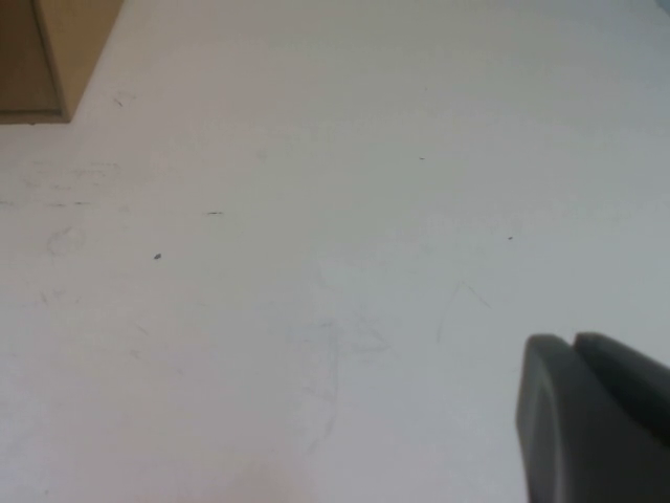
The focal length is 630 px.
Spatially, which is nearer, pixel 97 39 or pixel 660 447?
pixel 660 447

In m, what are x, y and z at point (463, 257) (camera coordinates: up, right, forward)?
(0.001, 0.076, 0.351)

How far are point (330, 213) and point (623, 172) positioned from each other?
0.200 m

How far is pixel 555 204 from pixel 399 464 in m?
0.211

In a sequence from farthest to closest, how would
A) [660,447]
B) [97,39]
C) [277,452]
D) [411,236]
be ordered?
[97,39] > [411,236] > [277,452] > [660,447]

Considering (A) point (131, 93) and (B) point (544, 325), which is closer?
(B) point (544, 325)

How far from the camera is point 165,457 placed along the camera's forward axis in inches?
10.00

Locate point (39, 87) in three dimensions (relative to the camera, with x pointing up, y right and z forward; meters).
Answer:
(0.115, -0.193, 0.430)

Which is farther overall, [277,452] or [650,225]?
[650,225]

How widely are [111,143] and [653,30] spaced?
1.685 feet

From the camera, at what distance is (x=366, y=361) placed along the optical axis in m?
0.293

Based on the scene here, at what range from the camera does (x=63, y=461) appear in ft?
0.824

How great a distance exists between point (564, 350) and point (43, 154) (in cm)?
39.5

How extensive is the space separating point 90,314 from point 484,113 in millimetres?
318

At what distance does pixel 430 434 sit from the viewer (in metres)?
0.265

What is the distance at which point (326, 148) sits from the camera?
17.13 inches

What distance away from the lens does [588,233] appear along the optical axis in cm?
37.0

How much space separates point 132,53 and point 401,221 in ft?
1.007

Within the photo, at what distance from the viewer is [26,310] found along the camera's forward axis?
31.2cm

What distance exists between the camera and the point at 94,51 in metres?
0.513

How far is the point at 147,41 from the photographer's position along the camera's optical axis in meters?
0.561

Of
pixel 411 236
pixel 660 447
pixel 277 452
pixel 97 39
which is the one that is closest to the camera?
pixel 660 447

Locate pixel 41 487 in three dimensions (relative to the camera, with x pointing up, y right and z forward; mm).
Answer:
(-87, -109, 243)
